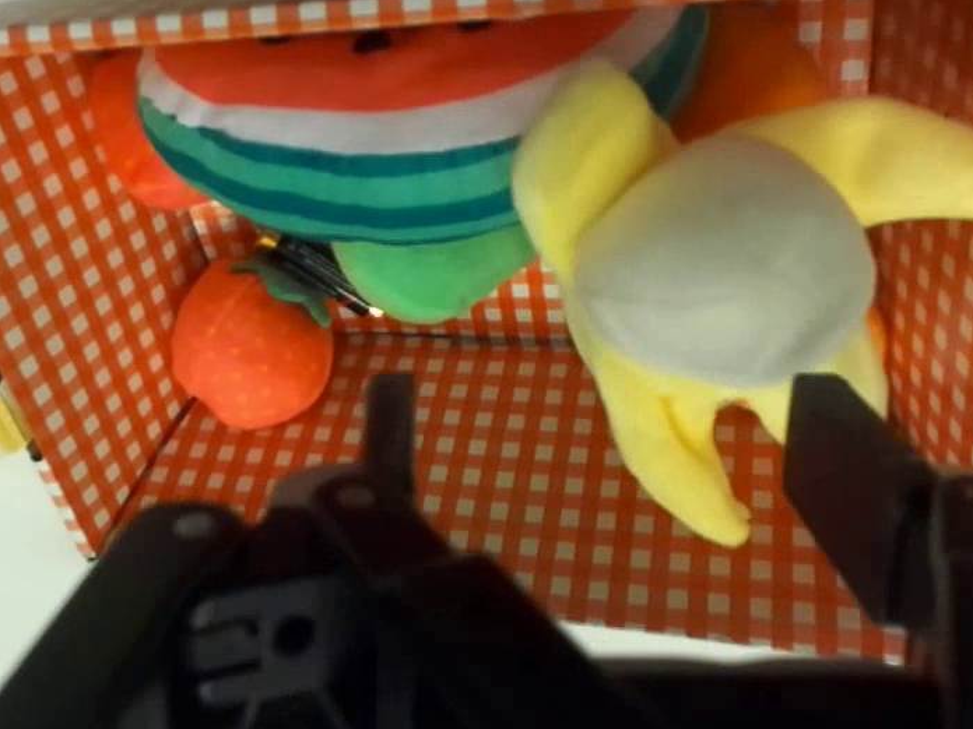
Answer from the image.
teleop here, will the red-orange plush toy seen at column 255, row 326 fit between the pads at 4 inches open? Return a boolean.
True

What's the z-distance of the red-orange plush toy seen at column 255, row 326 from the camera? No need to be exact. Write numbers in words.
Thirteen inches

